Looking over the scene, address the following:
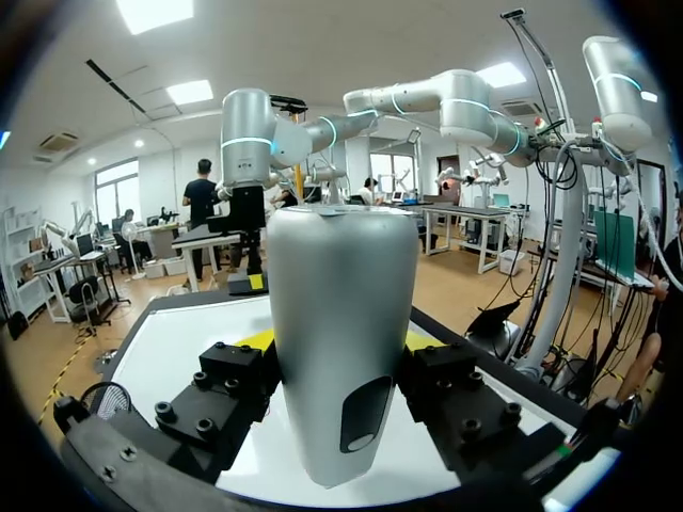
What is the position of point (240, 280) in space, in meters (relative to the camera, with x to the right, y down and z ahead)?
(-0.194, 0.060, 0.405)

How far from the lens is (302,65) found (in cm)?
205.9

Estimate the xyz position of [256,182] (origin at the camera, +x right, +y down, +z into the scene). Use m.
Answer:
(-0.151, -0.119, 0.374)

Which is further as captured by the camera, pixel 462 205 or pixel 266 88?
pixel 462 205

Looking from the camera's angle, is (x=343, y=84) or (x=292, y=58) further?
(x=343, y=84)

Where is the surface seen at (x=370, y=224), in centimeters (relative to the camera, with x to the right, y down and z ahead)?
(0.9, -0.7, 6.6)

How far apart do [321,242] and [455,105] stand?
1.690 feet

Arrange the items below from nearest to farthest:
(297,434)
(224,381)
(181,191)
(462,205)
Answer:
(224,381) → (297,434) → (181,191) → (462,205)

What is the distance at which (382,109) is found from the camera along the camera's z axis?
0.587 metres

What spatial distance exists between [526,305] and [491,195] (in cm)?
319.6

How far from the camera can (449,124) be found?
1.332 ft

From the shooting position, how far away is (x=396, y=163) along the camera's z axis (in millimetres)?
5261

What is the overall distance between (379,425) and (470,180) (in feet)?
11.382

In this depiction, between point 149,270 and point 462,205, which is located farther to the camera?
point 462,205

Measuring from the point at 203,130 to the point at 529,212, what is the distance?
699.6 centimetres

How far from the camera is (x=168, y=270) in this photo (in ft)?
9.276

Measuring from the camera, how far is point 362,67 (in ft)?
7.209

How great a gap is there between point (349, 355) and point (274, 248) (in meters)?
0.045

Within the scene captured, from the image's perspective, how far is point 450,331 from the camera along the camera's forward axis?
37.2cm

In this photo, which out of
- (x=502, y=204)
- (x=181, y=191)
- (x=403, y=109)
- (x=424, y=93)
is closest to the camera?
(x=424, y=93)

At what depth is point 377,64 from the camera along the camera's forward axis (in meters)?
2.099

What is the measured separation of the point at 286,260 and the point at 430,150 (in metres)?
6.274

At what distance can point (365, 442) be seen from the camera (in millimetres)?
81
